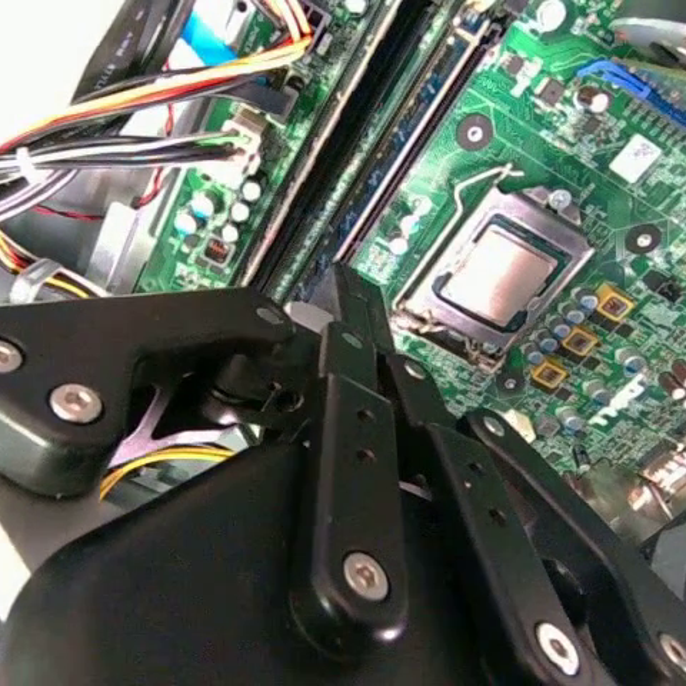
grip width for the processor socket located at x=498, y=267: 2 inches
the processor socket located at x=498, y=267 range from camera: 8 inches
